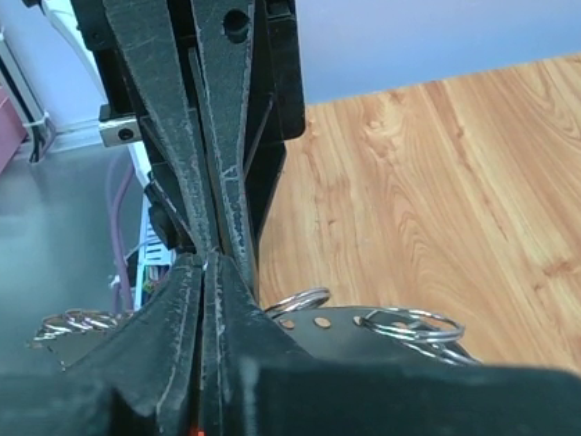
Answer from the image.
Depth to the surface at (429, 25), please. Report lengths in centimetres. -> ~81.2 cm
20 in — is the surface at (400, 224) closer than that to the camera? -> No
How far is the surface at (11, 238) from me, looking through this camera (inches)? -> ~28.0 in
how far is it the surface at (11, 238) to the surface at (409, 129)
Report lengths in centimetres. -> ~51.4 cm
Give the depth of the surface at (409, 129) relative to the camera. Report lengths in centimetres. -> ~75.4 cm
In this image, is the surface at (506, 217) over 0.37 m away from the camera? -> Yes
